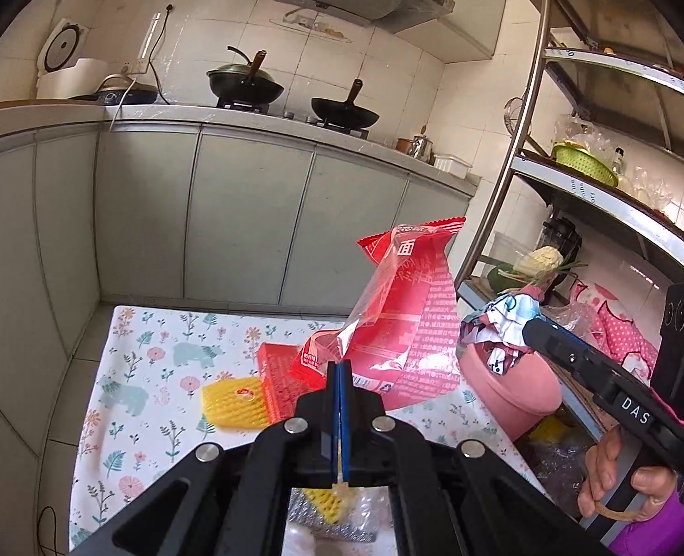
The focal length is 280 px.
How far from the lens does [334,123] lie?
110.7cm

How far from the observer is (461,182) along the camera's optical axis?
1161 mm

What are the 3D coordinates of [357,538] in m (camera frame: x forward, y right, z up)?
(0.165, 0.014, -0.218)

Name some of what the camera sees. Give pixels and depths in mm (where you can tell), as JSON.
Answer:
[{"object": "flat red packet", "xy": [277, 376], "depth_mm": 269}, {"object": "metal shelf rack", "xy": [572, 183], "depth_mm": 466}, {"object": "red plastic wrapper", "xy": [402, 316], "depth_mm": 149}, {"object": "floral table", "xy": [157, 353], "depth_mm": 279}, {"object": "pink bin", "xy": [507, 390]}]

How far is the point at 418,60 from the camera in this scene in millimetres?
1311

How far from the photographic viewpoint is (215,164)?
813mm

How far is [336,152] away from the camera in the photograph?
93.8 centimetres

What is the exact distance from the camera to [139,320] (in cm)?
30.2

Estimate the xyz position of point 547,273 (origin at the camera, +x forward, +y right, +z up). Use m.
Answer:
(0.603, 0.533, 0.022)

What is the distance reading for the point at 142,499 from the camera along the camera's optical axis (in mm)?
39

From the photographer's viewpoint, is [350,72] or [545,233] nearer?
[545,233]

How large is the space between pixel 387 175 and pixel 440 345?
1.012m

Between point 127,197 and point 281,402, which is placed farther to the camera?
point 127,197

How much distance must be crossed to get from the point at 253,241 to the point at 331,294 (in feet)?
1.389

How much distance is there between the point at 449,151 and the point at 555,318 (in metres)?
1.154

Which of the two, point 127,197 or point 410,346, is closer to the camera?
point 410,346

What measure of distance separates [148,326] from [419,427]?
0.366 meters

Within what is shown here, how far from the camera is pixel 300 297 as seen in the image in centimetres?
119.6
